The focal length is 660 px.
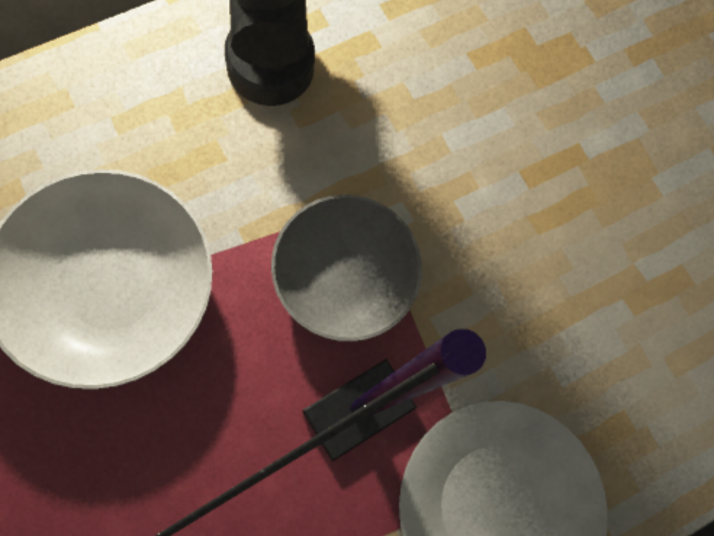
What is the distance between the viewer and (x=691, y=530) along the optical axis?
1.972 feet

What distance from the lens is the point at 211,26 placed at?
686 mm

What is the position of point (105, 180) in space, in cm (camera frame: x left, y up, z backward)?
(22.4, 7.7, -58.8)

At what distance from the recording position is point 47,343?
1.861 ft

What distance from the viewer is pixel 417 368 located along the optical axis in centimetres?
29.1

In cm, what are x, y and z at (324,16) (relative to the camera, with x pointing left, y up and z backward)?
(3.4, 26.2, -70.3)

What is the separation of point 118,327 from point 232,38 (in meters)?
0.272

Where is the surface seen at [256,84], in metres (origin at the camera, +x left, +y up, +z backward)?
(0.096, 0.174, -0.637)

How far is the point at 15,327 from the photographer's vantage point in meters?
0.557

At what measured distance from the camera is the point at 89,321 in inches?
23.22

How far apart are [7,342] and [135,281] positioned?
118mm

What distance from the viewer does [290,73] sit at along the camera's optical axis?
643mm

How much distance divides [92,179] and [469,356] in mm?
448

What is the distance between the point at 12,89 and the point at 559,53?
0.559 meters

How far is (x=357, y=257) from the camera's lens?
0.632m

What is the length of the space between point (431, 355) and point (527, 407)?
0.368 meters

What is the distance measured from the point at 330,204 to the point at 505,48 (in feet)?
0.888

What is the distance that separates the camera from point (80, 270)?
60.1 cm
